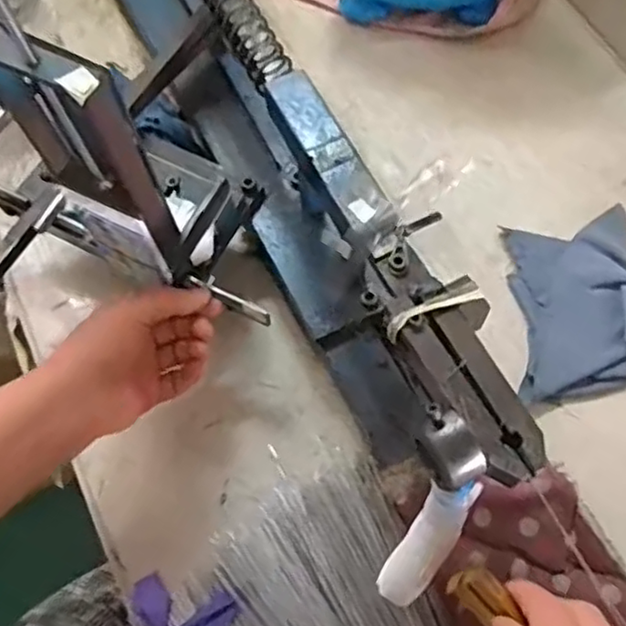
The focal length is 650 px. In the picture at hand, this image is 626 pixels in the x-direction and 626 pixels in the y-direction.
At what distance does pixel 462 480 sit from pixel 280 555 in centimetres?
16.5

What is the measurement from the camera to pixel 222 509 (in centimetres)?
48.3

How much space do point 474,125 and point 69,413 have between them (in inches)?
17.27

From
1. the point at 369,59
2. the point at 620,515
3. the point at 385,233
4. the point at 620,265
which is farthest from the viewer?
the point at 369,59

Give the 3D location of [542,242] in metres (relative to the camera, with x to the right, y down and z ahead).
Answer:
(0.200, -0.061, 0.547)

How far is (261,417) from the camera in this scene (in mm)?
504

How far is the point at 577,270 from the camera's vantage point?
0.523m

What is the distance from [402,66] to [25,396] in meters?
0.465

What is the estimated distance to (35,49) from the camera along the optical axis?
0.296 m

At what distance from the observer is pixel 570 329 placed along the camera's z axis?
50.4 cm

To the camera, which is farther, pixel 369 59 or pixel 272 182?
pixel 369 59

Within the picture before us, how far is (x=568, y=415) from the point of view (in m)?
0.490

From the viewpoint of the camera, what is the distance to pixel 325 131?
0.408 meters

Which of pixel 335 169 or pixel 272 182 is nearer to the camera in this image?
pixel 335 169

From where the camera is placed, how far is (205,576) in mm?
460

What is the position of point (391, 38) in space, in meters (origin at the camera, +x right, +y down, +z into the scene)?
(0.083, -0.277, 0.653)

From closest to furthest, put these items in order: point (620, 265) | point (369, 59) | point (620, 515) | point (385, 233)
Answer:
point (385, 233) → point (620, 515) → point (620, 265) → point (369, 59)

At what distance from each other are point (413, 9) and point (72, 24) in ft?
1.125

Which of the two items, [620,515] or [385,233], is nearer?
[385,233]

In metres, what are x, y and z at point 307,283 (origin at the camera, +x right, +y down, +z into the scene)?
(-0.002, -0.023, 0.493)

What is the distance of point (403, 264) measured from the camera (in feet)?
1.225

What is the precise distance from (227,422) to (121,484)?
0.285 ft

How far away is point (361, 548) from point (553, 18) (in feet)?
1.824
